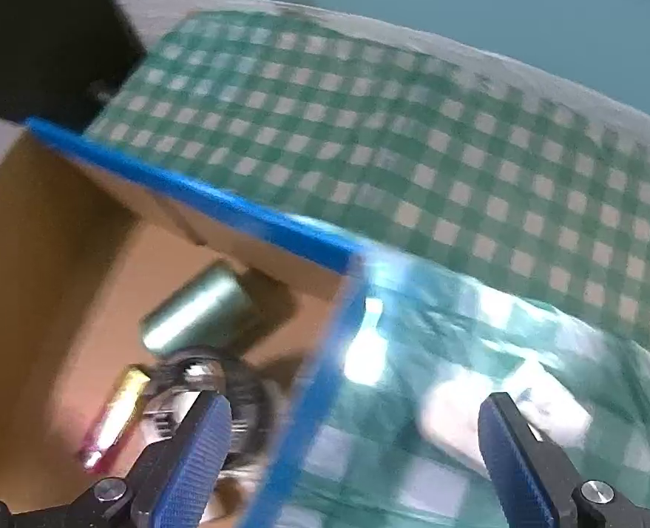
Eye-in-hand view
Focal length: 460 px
Quick one: depth of the spot at pixel (115, 257)? Measure in centimetres. roughly 30.9 cm
Need the closer of the spot at pixel (350, 475) and the spot at pixel (447, 92) to the camera. the spot at pixel (350, 475)
Depth check: is the spot at pixel (320, 58) in front of the spot at pixel (498, 135) from the camera's point of view? Reply YES or NO. NO
The spot at pixel (487, 487) or the cloth at (448, 176), farther from camera? the cloth at (448, 176)
What is the depth value of the spot at pixel (574, 288)? Measure in centimetres. roughly 58.9 cm
